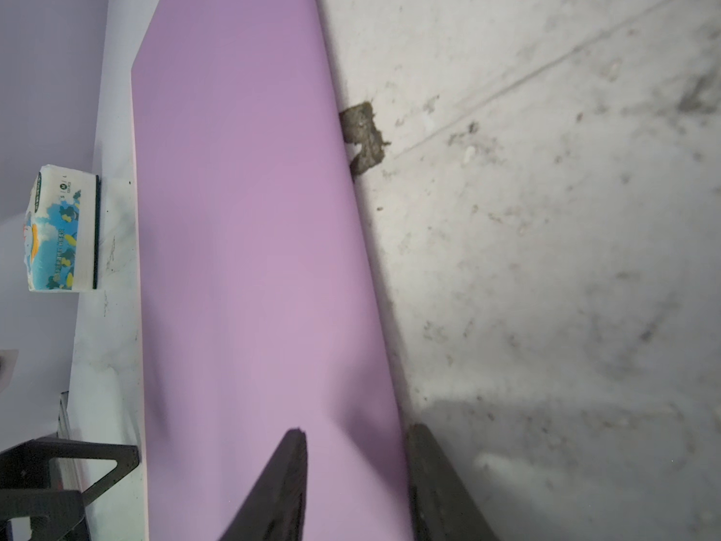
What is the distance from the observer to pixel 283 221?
128 millimetres

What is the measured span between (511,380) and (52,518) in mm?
244

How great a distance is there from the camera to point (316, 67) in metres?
0.120

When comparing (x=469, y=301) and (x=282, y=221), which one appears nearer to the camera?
(x=469, y=301)

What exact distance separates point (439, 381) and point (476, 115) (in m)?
0.070

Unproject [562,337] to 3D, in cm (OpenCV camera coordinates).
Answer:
(4.6, 1.4, 7.5)

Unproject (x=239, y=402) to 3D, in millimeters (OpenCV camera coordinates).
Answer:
(-55, 55, 148)

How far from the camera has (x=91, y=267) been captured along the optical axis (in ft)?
1.303

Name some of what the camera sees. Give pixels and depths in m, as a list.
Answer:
- tissue pack (62,228): 0.375 m

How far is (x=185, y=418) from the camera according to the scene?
0.627 ft

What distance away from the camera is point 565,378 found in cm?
7.5

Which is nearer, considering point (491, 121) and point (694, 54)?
point (694, 54)

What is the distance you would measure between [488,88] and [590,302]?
56 mm

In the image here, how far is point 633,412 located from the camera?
0.221 feet

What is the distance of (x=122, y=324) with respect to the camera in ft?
1.037

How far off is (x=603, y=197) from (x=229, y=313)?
0.146 m

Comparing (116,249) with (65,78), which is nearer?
(116,249)

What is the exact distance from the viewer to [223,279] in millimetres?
159
